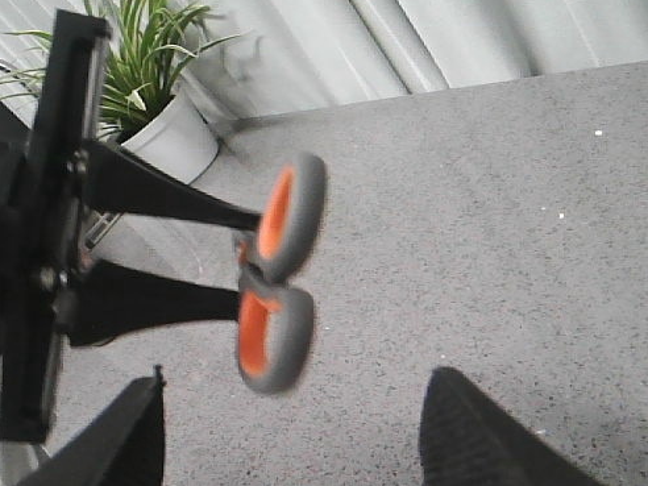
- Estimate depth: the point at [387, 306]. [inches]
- 23.4 in
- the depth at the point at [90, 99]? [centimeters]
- 23.9 cm
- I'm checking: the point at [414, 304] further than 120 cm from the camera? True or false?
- false
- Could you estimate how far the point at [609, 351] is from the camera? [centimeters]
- 43.3 cm
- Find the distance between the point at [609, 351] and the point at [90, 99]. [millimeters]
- 357 mm
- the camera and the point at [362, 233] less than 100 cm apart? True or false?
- true
